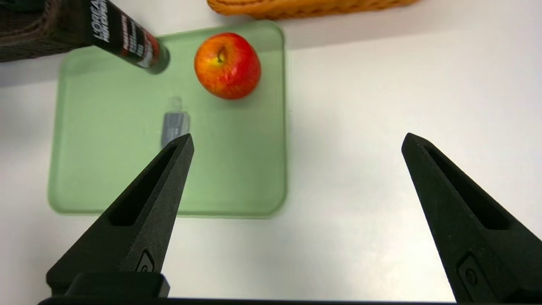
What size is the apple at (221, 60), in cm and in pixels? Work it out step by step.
Actual size ≈ 8.1 cm
Endpoints: (203, 42), (252, 90)
Apparent size = √((252 - 203)² + (90 - 42)²) = 69 px
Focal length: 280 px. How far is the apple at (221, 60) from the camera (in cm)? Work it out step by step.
Distance = focal length × actual size / apparent size = 280 × 8.1 / 69 = 32.9 cm
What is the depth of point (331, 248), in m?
0.330
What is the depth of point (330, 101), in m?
0.356
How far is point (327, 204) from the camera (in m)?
0.339
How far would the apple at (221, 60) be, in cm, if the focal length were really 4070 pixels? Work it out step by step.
Distance = focal length × actual size / apparent size = 4070 × 8.1 / 69 = 477.8 cm
